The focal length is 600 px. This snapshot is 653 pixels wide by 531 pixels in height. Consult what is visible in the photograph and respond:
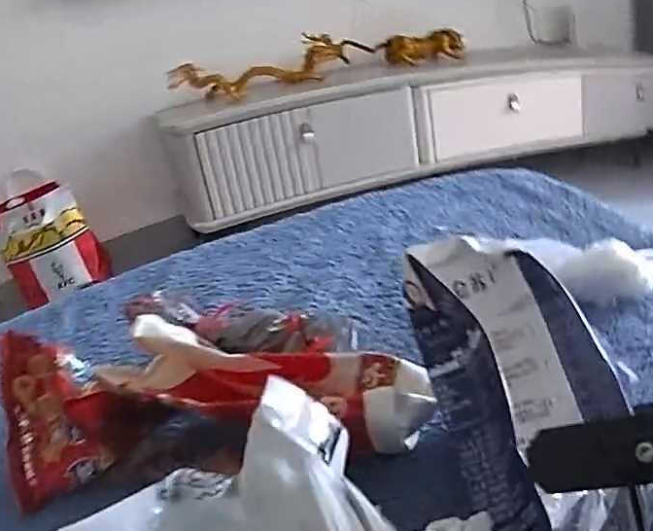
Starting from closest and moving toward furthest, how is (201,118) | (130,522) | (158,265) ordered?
(130,522) < (158,265) < (201,118)

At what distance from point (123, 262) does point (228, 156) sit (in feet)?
1.44

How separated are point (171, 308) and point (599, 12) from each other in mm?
2181

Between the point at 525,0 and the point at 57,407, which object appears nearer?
the point at 57,407

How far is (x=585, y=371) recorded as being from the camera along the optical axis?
183 mm

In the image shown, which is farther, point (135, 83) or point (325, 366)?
point (135, 83)

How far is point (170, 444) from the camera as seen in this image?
0.22 metres

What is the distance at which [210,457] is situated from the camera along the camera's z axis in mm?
213

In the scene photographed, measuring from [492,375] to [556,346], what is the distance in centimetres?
2.6

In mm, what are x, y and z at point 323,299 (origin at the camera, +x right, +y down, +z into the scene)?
(-2, 19, 341)

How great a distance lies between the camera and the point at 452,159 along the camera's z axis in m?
1.62

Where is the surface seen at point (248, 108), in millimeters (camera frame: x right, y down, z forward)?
(-178, -377, 1376)

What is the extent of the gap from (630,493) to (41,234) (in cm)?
143.9

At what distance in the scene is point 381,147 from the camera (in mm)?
1532

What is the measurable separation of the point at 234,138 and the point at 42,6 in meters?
0.66

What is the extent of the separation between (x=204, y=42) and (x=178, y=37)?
72mm

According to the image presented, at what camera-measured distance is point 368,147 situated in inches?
59.74

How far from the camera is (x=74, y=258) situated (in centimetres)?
141.0

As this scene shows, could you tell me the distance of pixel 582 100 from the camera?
1685 millimetres

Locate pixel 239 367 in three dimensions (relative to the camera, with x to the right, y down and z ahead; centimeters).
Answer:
(-3.2, 3.7, 21.8)

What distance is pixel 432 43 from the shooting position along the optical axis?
1630 mm

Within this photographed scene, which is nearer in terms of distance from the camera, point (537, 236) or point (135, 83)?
point (537, 236)

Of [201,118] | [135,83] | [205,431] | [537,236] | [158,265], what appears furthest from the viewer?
[135,83]
